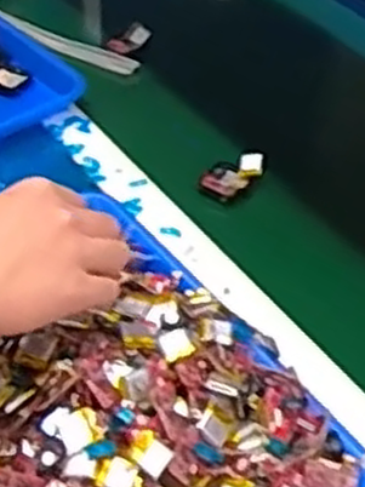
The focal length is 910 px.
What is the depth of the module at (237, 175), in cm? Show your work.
Edge pixels: (203, 192), (264, 154)
Actual size ≈ 6.2 cm
Apparent size = sqrt((264 - 203)^2 + (192 - 154)^2) = 72 px
Depth = focal length * actual size / apparent size = 910 * 6.2 / 72 = 78.4 cm
